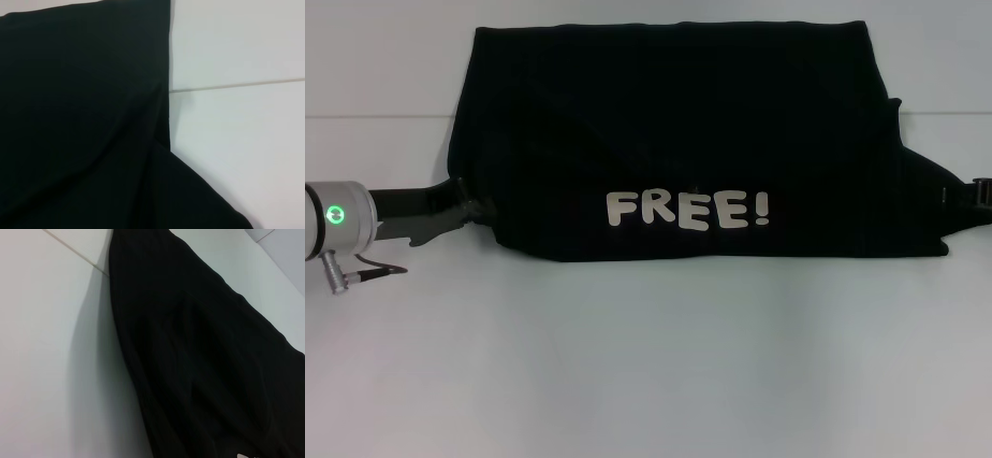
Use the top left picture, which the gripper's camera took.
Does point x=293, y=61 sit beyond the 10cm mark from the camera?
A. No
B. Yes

B

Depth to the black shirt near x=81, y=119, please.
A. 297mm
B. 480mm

A

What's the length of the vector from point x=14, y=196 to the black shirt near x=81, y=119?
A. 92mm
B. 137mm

A

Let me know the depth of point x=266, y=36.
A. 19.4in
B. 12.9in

B

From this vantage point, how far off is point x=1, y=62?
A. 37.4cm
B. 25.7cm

A

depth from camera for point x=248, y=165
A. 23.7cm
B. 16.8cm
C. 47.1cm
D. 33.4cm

A

